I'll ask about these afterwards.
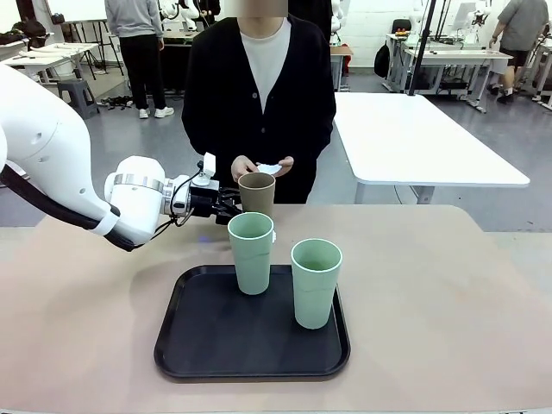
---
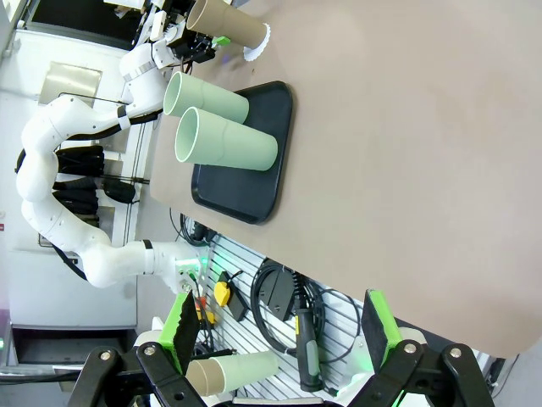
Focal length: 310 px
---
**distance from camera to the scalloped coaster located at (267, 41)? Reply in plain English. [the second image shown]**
The scalloped coaster located at (267, 41) sits about 58.6 centimeters away.

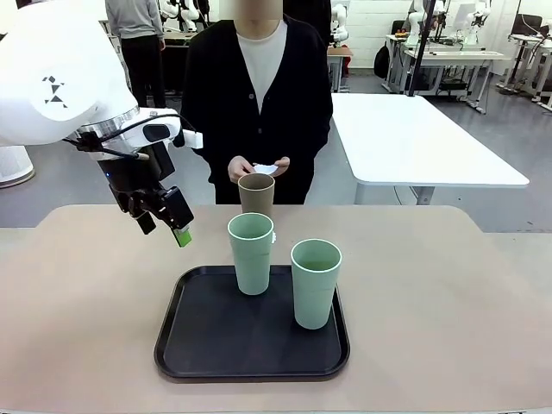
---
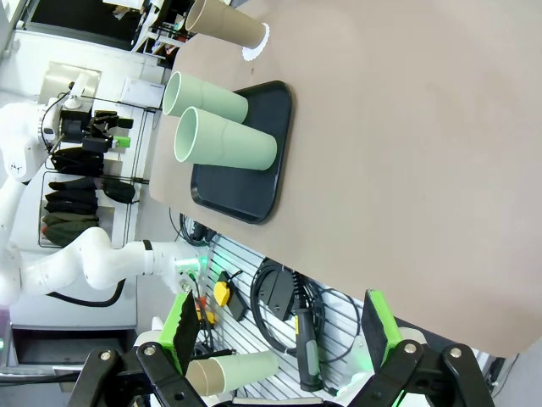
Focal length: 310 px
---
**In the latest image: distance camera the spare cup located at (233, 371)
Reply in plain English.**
About 61.0 centimeters from the camera.

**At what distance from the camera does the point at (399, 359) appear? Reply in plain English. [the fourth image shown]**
Looks like 9.3 centimeters.

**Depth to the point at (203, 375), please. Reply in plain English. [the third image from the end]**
I'd say 56.8 centimeters.

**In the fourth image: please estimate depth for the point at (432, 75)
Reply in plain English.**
31.4 centimeters from the camera.

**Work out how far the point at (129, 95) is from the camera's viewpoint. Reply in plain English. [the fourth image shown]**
362.7 centimeters.

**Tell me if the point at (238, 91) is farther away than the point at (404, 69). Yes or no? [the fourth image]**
yes

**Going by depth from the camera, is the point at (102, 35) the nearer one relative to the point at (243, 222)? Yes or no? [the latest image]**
no

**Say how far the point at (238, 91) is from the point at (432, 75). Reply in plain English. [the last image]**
Approximately 42.4 centimeters.

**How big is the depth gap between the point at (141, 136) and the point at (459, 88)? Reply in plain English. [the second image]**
It's 375.8 centimeters farther away.

